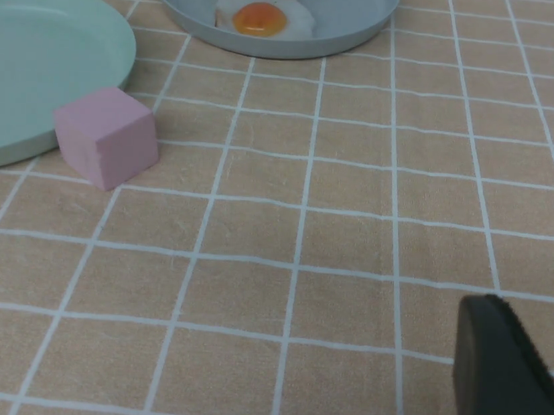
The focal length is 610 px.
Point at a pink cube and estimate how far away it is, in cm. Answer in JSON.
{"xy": [106, 136], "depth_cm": 29.2}
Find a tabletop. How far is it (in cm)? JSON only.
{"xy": [333, 209], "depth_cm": 31.5}
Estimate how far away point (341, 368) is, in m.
0.249
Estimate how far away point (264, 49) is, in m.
0.407
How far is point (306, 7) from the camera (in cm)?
46.5
